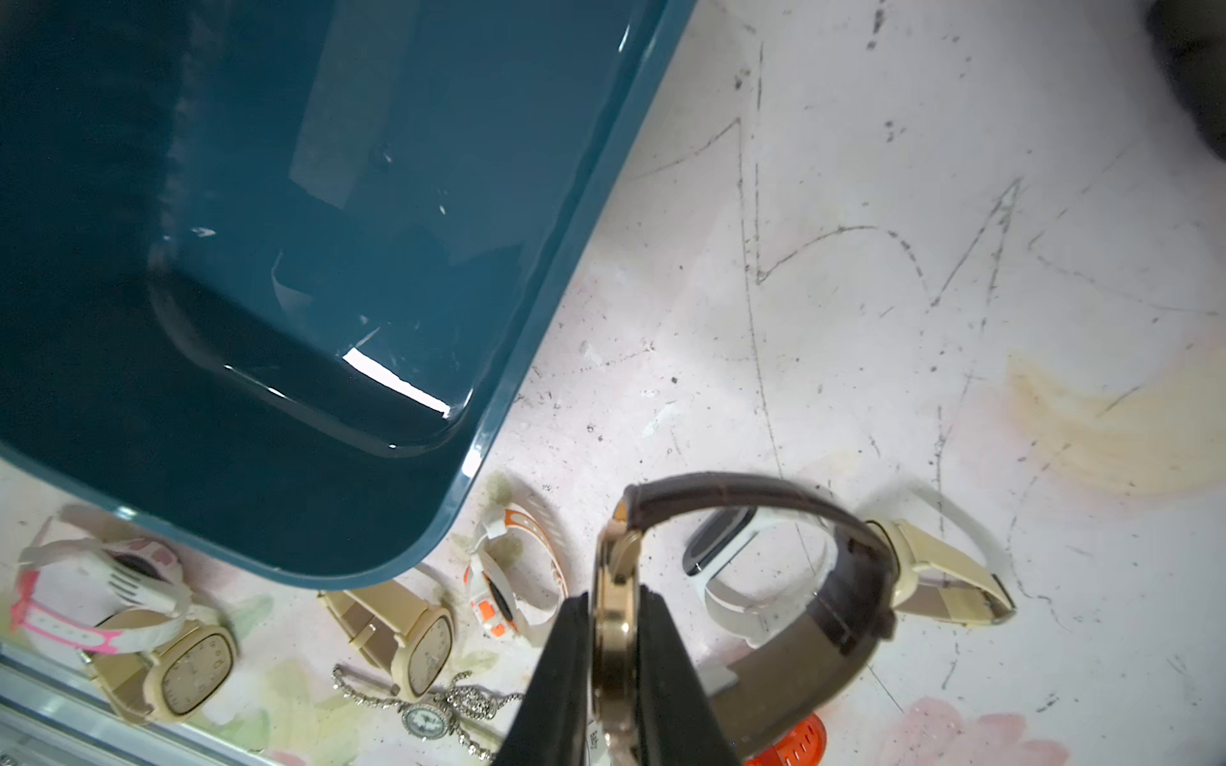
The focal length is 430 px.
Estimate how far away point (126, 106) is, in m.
0.14
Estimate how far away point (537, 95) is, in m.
0.15
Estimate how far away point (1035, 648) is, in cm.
21.9
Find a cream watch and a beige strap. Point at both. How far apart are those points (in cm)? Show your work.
Cream watch: pixel (398, 631), depth ≈ 19.3 cm
Beige strap: pixel (926, 602), depth ≈ 19.9 cm
Difference in the image plane ≈ 24.3 cm
Depth difference = 19.9 - 19.3 = 0.6 cm
Distance = √(difference in the image plane² + depth difference²) = √(24.3² + 0.6²) = 24.3 cm
